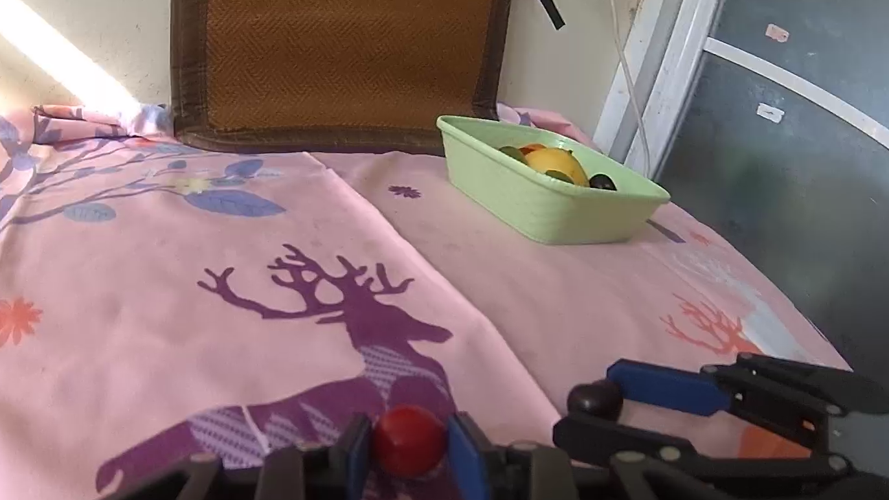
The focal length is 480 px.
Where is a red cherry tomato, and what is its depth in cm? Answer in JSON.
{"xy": [407, 444], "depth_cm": 13.9}
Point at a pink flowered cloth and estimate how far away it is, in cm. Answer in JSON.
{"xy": [105, 304], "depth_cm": 19.0}
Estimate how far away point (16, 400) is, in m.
0.135
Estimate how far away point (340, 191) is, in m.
0.338
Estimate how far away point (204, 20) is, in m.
0.374
